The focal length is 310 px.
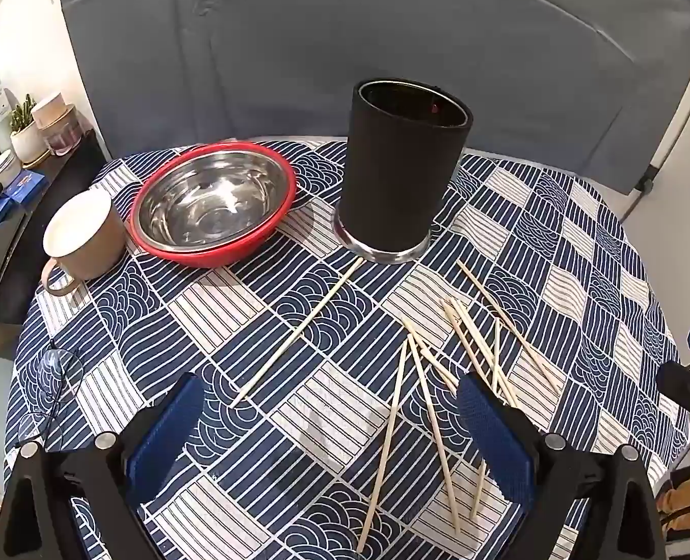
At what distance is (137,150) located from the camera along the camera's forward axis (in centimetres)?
41.6

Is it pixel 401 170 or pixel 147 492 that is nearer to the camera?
pixel 147 492

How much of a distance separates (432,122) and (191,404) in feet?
1.03

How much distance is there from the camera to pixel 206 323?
0.28 m

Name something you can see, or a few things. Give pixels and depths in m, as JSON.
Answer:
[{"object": "black holder", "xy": [404, 170], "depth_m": 0.247}, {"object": "steel bowl", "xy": [215, 203], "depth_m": 0.333}, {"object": "beige mug", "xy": [83, 239], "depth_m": 0.236}, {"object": "round table", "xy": [585, 241], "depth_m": 0.416}, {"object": "red bowl", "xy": [208, 259], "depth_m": 0.259}]

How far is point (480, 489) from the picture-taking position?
21.2 cm

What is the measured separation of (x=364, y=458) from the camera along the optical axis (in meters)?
0.23

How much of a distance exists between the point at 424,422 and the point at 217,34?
50.4 centimetres

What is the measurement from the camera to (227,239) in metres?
0.25

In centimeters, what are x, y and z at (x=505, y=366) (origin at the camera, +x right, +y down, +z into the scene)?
(16.5, 8.7, 28.2)

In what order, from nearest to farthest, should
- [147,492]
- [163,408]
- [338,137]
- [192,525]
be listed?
1. [147,492]
2. [163,408]
3. [192,525]
4. [338,137]

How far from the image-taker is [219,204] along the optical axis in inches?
13.11

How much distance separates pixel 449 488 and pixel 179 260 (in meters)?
0.31

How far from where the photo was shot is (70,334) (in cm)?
24.1

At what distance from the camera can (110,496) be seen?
40 mm

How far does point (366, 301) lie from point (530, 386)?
0.20 m

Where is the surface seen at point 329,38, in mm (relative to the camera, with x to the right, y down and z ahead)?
(-15, -316, 320)

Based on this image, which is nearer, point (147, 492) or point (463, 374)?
point (147, 492)
